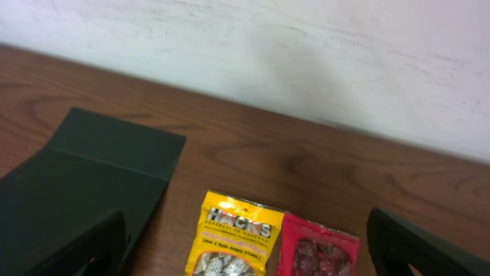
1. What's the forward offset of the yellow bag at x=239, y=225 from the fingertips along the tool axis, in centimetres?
about 18 cm
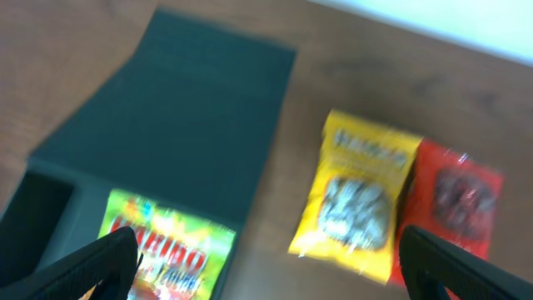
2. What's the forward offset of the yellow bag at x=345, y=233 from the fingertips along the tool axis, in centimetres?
about 16 cm
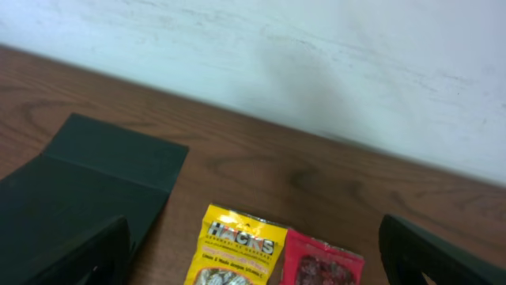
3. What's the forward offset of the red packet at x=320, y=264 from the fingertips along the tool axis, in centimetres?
about 16 cm
